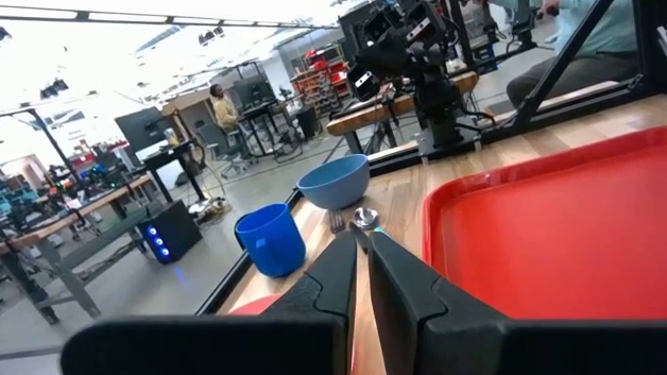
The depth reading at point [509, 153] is 0.62m.
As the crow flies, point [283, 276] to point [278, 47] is 5.76m.
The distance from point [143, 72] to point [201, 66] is 0.83m.
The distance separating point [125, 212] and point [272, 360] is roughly 4.13m.
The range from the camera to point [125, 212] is 3.55m.
